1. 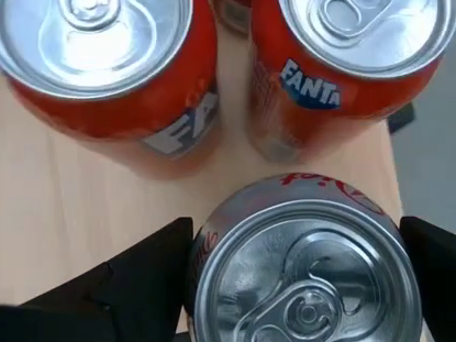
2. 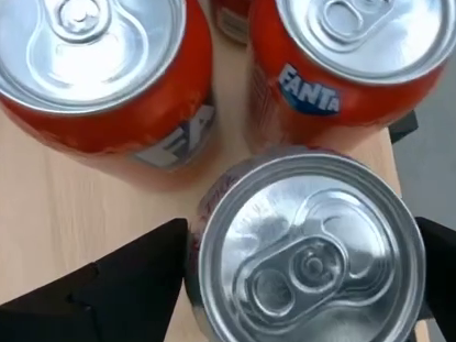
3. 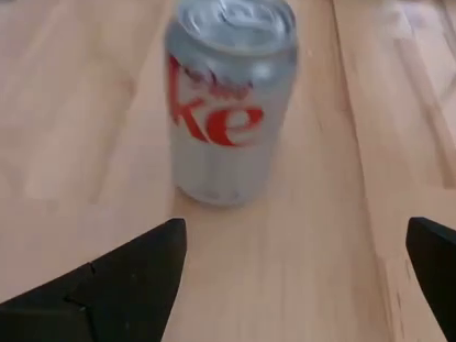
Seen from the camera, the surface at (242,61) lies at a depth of 15.0 cm.
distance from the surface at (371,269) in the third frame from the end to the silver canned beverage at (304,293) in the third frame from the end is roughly 1.8 cm
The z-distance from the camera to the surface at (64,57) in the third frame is 30.6 cm.
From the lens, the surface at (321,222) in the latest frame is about 24.0 cm away.
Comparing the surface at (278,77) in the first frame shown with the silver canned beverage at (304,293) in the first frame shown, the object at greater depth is the surface at (278,77) in the first frame shown.
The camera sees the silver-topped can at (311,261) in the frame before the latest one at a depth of 8.1 cm.
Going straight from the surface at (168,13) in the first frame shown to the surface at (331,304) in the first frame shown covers 8.6 cm.
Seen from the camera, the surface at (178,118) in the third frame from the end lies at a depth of 10.9 cm.
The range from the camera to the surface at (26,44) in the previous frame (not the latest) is 9.4 cm.
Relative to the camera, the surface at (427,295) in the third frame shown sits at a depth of 9.1 cm.
